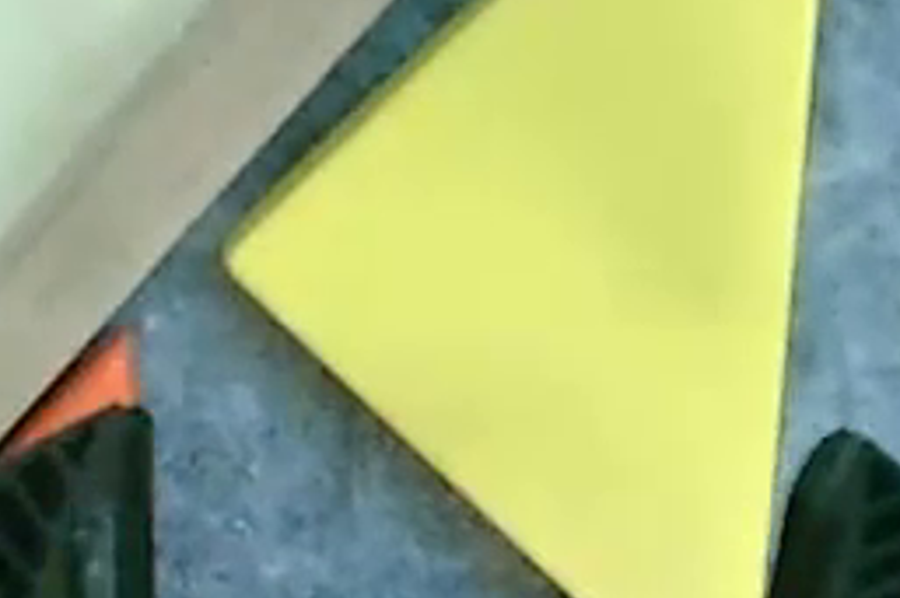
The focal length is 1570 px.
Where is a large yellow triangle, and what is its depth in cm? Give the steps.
Position in the image: (534, 253)
Edges: (306, 167), (795, 212)
Span in the image = √((795 − 306)² + (212 − 167)²) = 491 px
Physical span ≈ 4.1 cm
Depth = focal length × physical span / span in the image = 1570 × 4.1 / 491 = 13.1 cm
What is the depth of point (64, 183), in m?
0.134
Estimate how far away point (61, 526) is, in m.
0.107
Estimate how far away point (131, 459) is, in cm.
11.5
